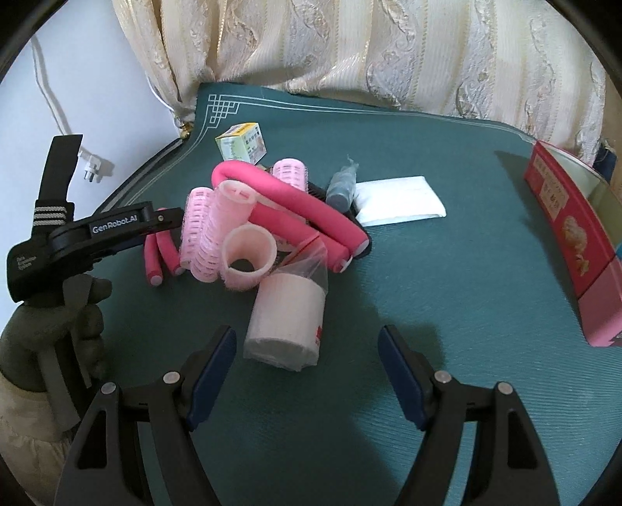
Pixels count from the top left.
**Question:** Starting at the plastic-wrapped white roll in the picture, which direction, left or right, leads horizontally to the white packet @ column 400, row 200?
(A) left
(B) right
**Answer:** B

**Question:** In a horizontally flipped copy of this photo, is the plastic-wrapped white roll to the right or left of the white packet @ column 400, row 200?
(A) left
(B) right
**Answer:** B

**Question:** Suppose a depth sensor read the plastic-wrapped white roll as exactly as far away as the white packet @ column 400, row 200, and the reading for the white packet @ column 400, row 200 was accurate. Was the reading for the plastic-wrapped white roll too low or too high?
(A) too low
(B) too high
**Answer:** B

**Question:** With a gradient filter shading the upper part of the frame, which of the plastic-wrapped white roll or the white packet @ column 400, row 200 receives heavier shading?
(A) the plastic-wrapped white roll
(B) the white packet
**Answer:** B

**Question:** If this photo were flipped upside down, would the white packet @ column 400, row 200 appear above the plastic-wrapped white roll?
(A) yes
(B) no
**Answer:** B

